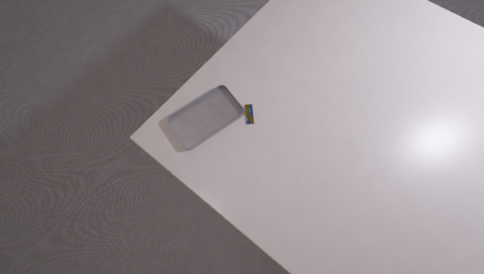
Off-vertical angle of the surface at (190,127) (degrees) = 90 degrees
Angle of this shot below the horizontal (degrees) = 68 degrees
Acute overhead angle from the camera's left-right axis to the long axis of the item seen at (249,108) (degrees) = 85 degrees
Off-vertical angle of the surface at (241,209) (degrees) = 90 degrees
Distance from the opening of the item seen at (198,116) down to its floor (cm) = 1.3 centimetres
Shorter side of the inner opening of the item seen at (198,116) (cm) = 13.2 centimetres
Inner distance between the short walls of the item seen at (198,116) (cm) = 22.5 centimetres
